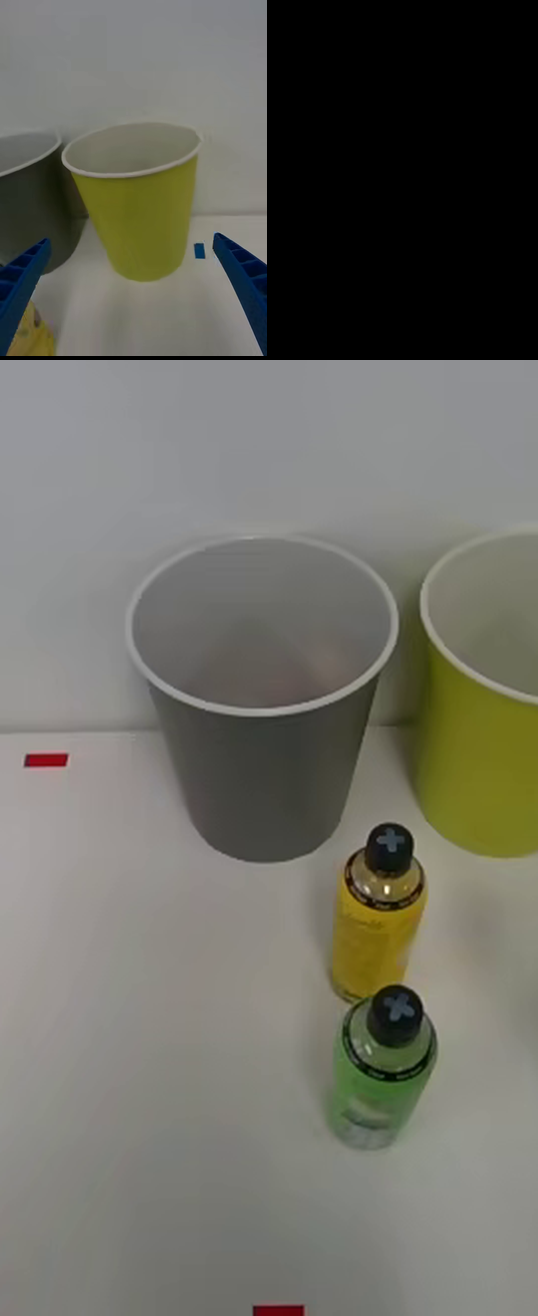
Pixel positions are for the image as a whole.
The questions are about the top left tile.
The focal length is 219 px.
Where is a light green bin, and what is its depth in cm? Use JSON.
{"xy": [138, 217], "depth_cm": 28.9}
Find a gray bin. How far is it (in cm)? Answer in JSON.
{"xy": [31, 195], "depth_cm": 32.6}
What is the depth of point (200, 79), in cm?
36.3
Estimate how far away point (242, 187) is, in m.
0.46
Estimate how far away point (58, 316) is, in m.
0.34
